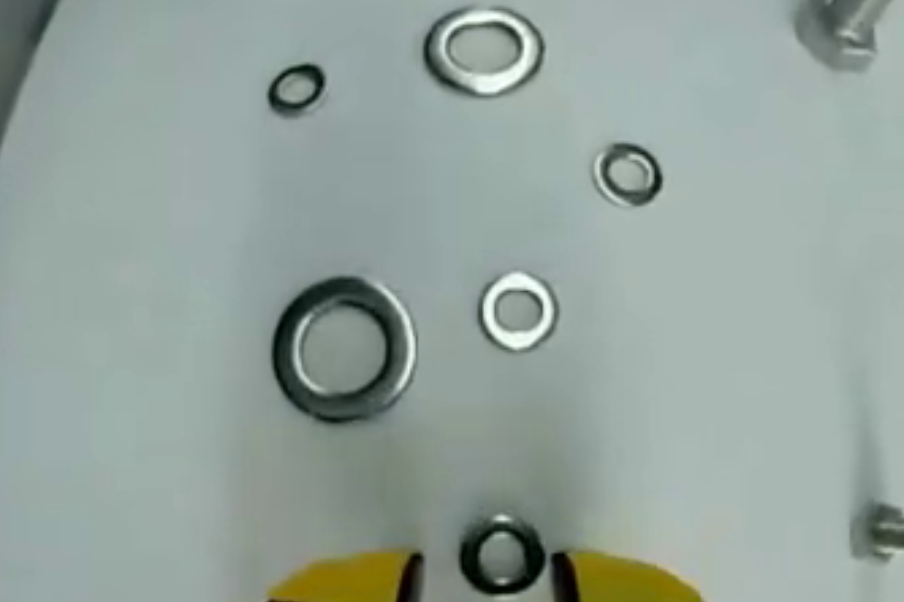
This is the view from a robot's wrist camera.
**Which direction should the small washer located at 514,340 be nudged, left or right, to bring it sideways toward the small grey metal bolt located at 834,23 in the picture?**
Right

**To move the view from the small washer located at 514,340 over to the small grey metal bolt located at 834,23, should the camera pan left or right?**
Right

**Pulling a blind down over this picture from the top, which disappears first: the small washer located at 514,340 or the small grey metal bolt located at 834,23?**
The small grey metal bolt

